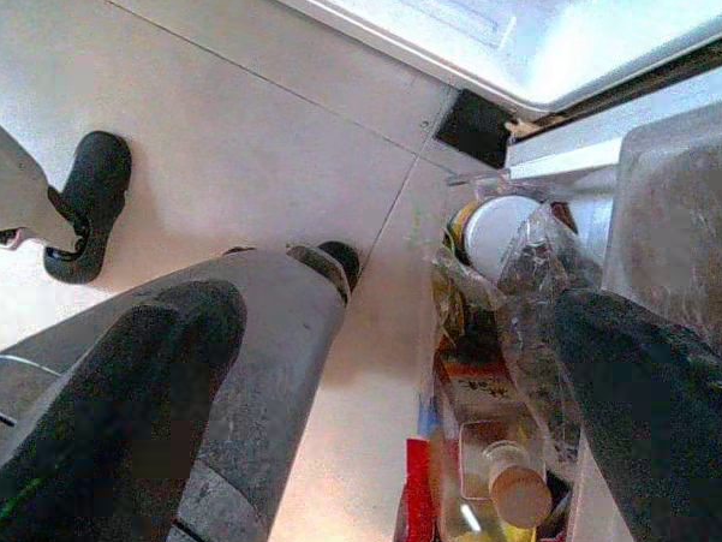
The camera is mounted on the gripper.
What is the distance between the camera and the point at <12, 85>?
61.7 cm
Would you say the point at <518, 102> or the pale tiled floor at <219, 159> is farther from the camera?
The pale tiled floor at <219, 159>
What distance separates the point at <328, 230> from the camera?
65.1 cm
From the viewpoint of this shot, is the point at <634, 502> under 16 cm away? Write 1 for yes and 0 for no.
1
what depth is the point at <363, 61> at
61.2 cm
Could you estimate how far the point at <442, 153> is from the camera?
63.5 cm
